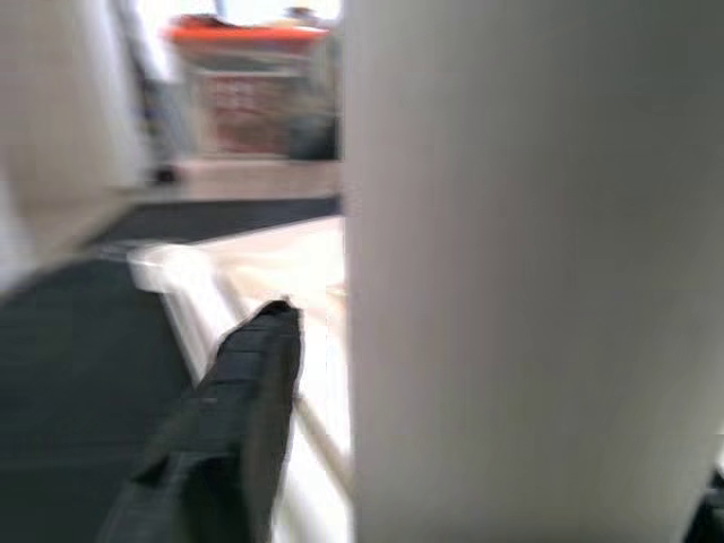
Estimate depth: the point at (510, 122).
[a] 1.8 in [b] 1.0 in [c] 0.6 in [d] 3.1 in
[a]
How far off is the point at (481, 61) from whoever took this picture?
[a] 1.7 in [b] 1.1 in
[a]
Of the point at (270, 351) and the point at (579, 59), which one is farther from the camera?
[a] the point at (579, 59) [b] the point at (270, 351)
[b]
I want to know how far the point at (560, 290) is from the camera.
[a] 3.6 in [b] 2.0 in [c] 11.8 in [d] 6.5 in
[b]
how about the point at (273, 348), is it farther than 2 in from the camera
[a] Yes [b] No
[a]
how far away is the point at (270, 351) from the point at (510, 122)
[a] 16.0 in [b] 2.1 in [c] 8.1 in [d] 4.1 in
[b]
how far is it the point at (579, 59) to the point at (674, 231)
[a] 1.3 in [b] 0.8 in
[b]
